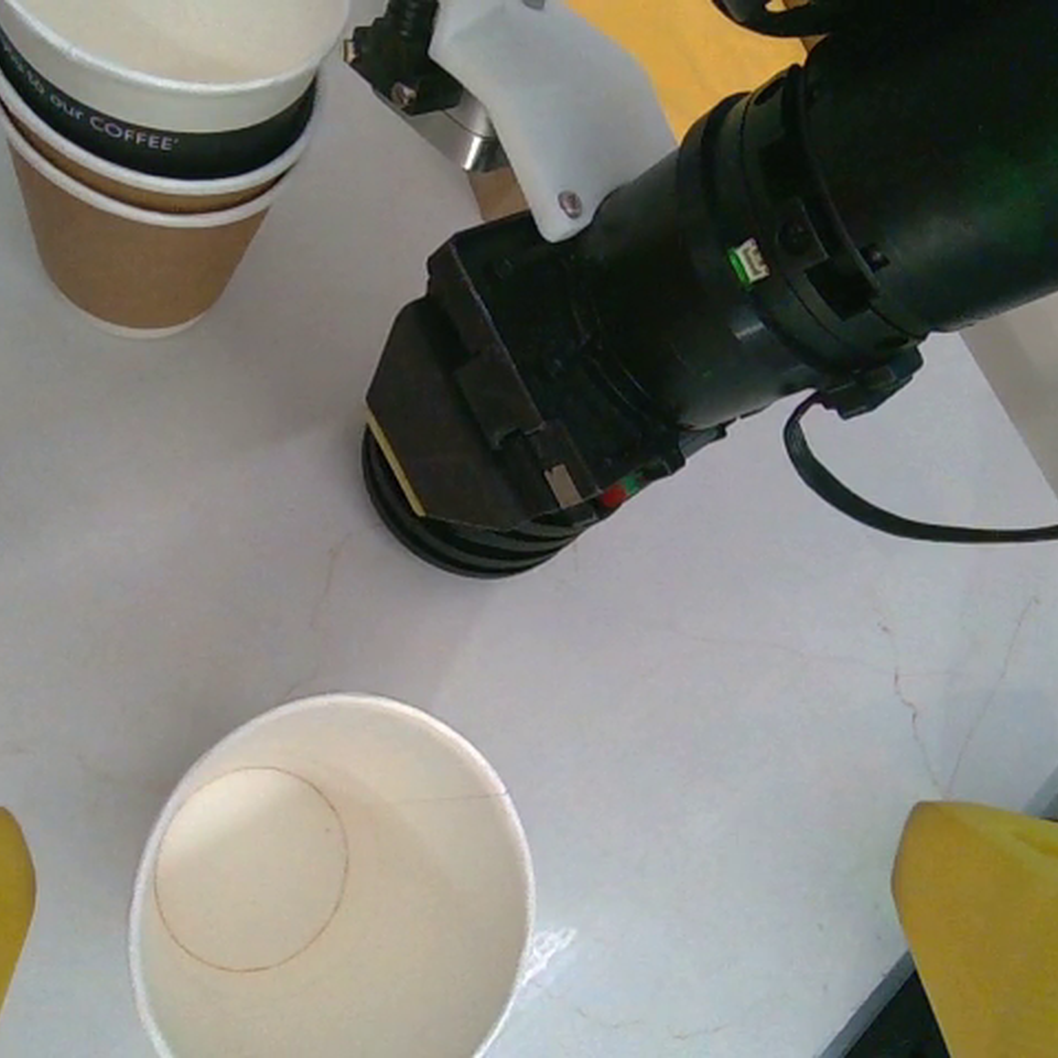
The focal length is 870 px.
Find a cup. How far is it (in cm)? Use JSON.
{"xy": [188, 89], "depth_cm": 18.8}
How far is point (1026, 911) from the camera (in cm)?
7.4
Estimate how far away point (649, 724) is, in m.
0.35
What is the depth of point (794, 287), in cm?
15.2
